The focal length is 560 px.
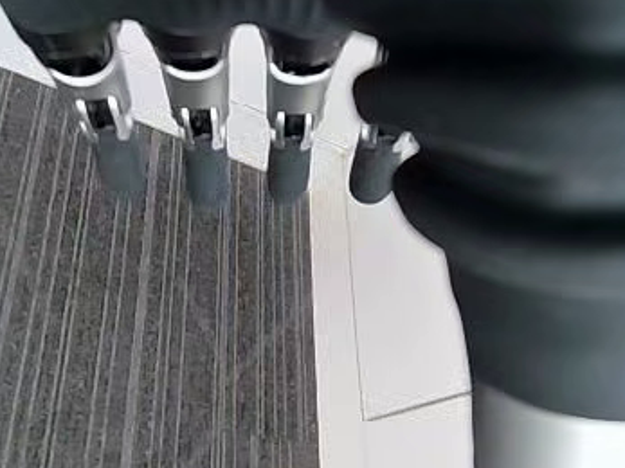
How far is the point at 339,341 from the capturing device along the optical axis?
0.79m

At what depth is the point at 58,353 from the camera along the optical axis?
58.9 centimetres

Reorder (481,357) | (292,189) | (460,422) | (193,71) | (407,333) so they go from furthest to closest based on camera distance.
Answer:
(407,333) > (460,422) > (292,189) > (193,71) > (481,357)

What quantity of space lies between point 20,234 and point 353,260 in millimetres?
443

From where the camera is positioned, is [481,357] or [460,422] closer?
[481,357]

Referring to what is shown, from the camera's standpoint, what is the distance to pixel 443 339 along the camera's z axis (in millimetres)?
628

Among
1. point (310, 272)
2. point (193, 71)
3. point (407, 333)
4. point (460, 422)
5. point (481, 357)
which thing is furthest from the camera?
point (310, 272)

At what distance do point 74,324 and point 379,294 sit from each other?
1.265 ft

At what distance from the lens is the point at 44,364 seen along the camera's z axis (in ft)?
1.89

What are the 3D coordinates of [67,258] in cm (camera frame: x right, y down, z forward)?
(-28.9, 2.9, 64.8)

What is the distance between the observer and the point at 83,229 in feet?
2.23

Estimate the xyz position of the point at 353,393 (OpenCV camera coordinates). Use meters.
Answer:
(0.055, 0.214, 0.730)

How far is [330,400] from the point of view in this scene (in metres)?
0.77

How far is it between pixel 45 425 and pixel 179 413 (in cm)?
14.7

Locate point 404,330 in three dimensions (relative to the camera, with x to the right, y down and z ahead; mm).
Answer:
(113, 120, 688)

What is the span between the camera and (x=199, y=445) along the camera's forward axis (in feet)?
2.06

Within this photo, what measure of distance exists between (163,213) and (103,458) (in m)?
0.33

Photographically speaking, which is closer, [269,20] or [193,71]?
[269,20]

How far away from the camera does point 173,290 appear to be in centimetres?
70.9

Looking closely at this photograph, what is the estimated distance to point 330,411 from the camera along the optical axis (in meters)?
0.76

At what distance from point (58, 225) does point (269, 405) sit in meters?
0.34

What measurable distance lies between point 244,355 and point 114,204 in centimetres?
25.8
